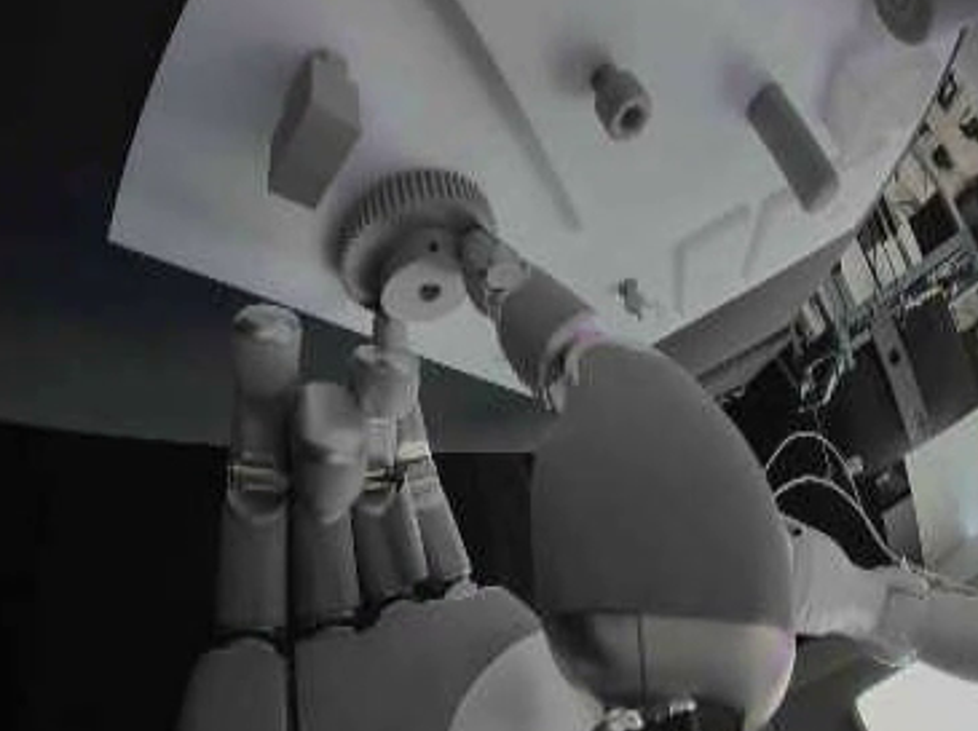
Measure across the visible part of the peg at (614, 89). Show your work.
Real size ~ 1.7 cm
Endpoints: (603, 66), (636, 133)
Size in the image = sqrt((636 - 603)**2 + (133 - 66)**2) = 75 px
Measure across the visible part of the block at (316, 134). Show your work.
Real size ~ 2.9 cm
Endpoints: (294, 201), (342, 59)
Size in the image = sqrt((342 - 294)**2 + (201 - 59)**2) = 150 px
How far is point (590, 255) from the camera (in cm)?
17.6
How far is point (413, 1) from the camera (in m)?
0.064
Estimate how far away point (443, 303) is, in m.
0.134
